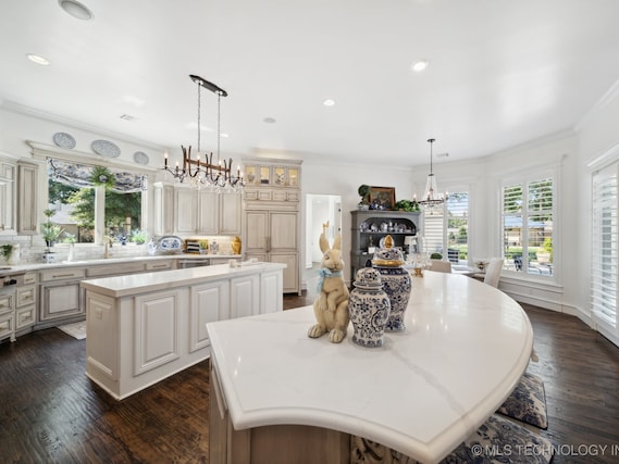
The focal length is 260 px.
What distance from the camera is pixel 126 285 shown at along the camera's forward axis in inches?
88.4

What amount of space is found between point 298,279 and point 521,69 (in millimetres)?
4640

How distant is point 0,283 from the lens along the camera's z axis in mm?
3084

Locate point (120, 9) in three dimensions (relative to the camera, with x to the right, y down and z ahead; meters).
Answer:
(-1.41, -1.68, 2.04)

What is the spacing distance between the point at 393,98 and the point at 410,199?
12.1 ft

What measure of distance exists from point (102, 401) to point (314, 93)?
11.9ft

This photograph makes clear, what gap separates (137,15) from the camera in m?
2.10

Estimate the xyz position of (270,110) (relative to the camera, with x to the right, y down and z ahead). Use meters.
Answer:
(-0.52, -1.67, 3.63)

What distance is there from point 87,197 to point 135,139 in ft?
4.18

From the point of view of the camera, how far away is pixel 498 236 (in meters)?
5.19

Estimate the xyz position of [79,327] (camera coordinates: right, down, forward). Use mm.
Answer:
(-3126, 1311, 3747)

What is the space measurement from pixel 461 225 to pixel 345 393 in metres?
6.17

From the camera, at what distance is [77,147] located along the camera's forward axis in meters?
4.34

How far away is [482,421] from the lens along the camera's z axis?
0.56 metres

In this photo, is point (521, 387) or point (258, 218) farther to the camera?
point (258, 218)

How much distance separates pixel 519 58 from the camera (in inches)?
93.9

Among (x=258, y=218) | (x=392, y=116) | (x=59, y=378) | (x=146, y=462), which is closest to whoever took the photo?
(x=146, y=462)

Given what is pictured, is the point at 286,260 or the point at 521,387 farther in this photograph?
the point at 286,260

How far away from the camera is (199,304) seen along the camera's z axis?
269cm

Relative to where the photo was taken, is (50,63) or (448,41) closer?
(448,41)

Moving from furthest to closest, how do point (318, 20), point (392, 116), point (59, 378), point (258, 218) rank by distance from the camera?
point (258, 218) → point (392, 116) → point (59, 378) → point (318, 20)

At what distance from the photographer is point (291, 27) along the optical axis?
216 centimetres

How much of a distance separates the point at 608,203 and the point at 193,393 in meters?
4.96
